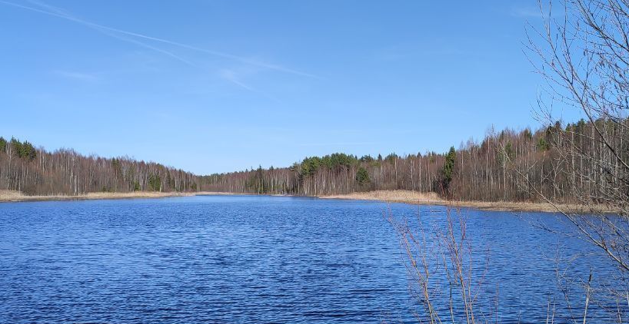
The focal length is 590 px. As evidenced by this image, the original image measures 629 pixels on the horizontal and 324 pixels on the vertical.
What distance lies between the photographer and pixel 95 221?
48.2 meters

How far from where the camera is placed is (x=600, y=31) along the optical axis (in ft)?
15.3

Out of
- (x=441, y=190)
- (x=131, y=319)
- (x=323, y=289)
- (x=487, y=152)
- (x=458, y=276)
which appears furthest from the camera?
(x=487, y=152)

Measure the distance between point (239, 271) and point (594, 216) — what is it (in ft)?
56.3

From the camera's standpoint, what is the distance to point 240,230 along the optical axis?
40078 mm

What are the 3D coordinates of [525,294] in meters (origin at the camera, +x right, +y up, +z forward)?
(5.75, -3.62, 15.54)

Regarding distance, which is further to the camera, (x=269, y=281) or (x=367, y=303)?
(x=269, y=281)

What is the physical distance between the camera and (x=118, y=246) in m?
30.0

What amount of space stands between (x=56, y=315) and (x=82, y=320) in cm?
92

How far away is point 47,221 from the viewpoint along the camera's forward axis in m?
46.8

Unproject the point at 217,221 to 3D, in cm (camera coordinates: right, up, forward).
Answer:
(-802, -503, 4981)

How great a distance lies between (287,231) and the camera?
128 ft

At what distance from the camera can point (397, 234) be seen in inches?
1308

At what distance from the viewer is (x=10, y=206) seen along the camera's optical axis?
7444 cm

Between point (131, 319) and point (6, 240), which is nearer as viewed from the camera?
point (131, 319)

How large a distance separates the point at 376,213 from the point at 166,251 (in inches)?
1309

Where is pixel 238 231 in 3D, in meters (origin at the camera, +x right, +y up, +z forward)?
(-4.99, -4.66, 39.42)

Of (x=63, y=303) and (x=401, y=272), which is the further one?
(x=401, y=272)

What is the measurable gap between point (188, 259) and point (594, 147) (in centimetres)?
2156

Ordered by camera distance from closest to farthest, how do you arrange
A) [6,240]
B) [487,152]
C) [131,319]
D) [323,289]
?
[131,319] < [323,289] < [6,240] < [487,152]

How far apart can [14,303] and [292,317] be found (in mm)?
7587

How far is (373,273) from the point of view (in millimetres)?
19859

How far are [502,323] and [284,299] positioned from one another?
6088 millimetres
